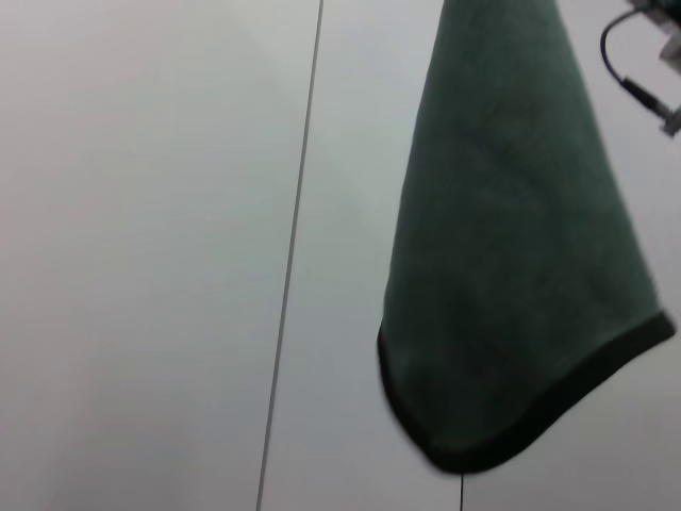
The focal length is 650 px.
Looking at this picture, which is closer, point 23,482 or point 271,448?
point 23,482

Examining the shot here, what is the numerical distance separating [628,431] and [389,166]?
40.6 centimetres

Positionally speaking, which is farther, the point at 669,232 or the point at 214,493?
the point at 669,232

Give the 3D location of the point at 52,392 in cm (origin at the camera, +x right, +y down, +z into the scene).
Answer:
(-18.9, 8.9, 43.9)

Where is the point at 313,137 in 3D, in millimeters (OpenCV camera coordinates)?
(-21, -123, 652)

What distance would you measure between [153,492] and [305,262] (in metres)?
0.243

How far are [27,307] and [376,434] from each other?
1.209ft

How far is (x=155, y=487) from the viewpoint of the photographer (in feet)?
1.577

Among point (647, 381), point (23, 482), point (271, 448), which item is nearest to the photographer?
point (23, 482)

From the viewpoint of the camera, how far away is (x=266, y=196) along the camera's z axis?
1.948 ft

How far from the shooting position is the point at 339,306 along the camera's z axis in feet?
2.126

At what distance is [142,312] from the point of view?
0.490 m

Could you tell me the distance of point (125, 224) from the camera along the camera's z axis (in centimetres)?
48.6

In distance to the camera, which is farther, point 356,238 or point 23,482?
point 356,238

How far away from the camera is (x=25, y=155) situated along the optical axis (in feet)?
1.446

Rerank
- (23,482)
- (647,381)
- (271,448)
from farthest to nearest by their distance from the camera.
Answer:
1. (647,381)
2. (271,448)
3. (23,482)

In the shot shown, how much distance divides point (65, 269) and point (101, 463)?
0.137 m

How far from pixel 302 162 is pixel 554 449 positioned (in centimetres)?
45.3

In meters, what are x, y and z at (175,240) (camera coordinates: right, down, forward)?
(-0.126, -0.015, 0.516)

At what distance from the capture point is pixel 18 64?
1.465ft

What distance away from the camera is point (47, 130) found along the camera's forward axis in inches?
17.86

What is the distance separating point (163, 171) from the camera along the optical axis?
516mm

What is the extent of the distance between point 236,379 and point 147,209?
0.159 meters
